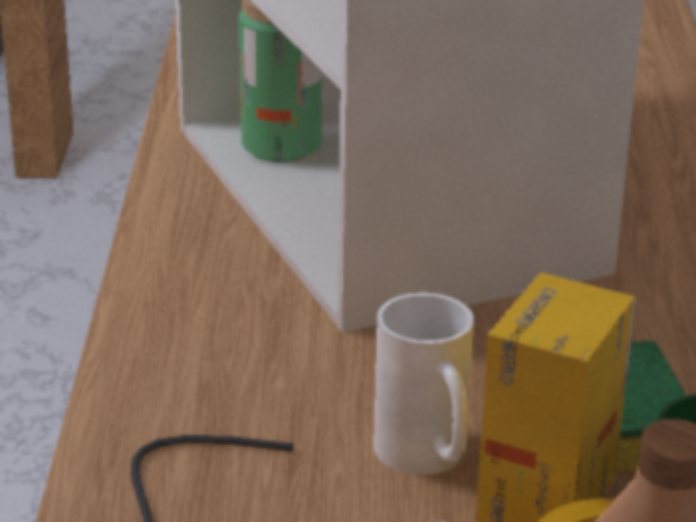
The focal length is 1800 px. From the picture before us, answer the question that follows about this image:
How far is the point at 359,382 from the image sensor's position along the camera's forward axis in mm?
1366

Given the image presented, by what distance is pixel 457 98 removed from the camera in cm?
136.8

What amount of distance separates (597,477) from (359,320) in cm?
28.5

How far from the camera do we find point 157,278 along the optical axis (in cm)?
149.7

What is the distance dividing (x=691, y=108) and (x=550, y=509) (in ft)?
2.394

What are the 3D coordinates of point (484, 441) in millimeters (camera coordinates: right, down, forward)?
(90, 119, 1184)

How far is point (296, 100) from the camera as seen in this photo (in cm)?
163.2

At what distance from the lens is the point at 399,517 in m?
1.222

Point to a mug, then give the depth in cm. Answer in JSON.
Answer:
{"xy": [423, 382], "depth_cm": 122.6}

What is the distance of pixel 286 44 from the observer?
1602 mm

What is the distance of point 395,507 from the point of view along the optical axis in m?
1.232

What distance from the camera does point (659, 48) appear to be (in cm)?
193.8

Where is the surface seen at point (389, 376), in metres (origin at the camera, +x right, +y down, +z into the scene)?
(0.029, 0.079, 1.236)

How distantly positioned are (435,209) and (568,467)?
12.21 inches
